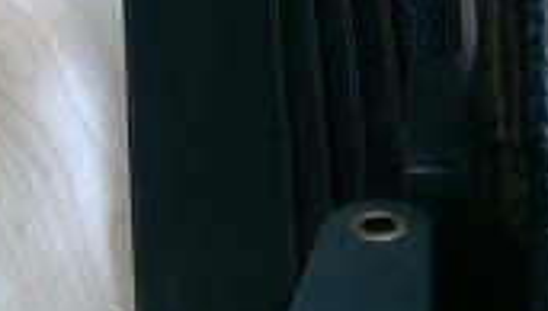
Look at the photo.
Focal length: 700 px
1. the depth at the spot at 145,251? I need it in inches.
7.6in from the camera.
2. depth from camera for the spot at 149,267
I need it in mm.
About 193mm.
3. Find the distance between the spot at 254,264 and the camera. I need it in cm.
I'd say 16.9cm.
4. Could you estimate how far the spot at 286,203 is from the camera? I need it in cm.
I'd say 16.0cm.
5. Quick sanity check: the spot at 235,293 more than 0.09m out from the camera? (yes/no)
yes
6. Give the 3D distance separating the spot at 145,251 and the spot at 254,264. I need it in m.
roughly 0.037m
